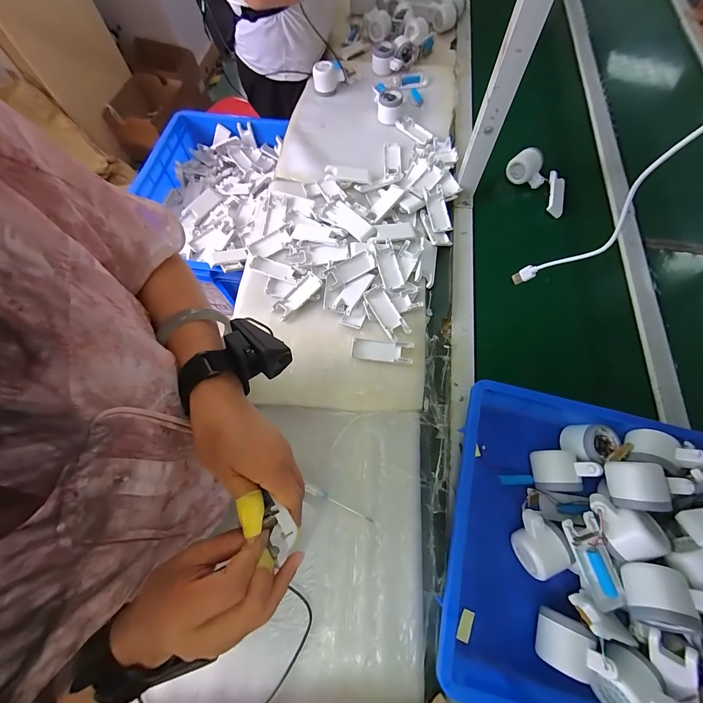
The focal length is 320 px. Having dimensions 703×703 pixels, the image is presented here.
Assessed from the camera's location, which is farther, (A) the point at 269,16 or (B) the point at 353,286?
(A) the point at 269,16

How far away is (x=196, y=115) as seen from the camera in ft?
2.875

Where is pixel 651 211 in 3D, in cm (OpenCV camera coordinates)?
(79.7, -37.3, 84.9)

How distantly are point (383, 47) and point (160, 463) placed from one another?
1094 millimetres

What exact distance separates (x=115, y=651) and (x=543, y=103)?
1.791 metres

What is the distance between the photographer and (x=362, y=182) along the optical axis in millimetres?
699

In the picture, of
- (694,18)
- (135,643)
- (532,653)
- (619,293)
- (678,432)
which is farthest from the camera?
(694,18)

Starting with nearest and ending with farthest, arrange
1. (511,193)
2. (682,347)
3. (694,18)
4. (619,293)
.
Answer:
(619,293) → (511,193) → (682,347) → (694,18)

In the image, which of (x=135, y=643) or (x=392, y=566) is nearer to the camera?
(x=135, y=643)

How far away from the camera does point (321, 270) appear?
618mm

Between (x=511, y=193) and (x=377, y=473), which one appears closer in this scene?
(x=377, y=473)

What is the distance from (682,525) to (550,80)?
4.813ft

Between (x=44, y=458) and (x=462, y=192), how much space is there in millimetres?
774

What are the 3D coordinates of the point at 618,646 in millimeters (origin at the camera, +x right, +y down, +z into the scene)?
(319, 353, 381)

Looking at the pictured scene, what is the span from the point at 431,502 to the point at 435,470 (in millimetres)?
46

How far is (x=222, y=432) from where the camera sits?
0.251 metres

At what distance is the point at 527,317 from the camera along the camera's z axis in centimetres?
76.5

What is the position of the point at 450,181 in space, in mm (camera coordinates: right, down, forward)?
(211, -365, 685)

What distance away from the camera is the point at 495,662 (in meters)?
0.395

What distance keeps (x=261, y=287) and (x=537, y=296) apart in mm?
614

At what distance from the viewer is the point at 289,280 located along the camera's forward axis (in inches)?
23.92

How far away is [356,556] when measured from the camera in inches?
17.58

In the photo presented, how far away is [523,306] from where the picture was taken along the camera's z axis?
0.758 metres
